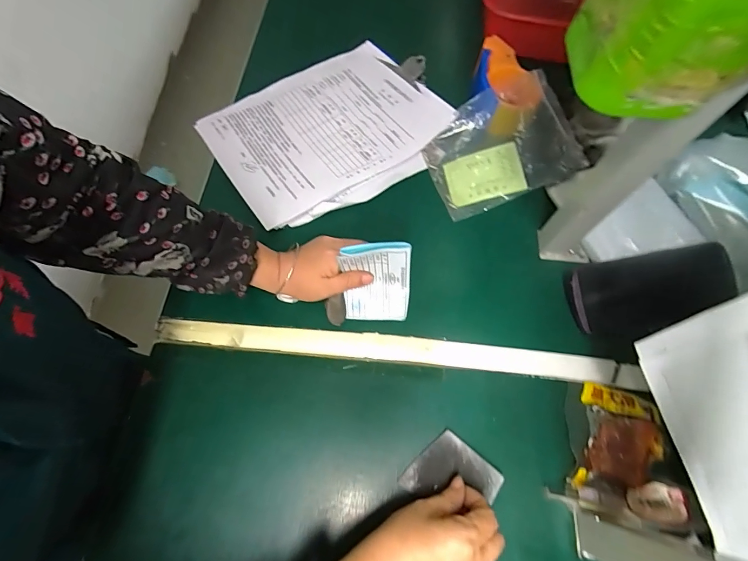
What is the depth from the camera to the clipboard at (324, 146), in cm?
52.3
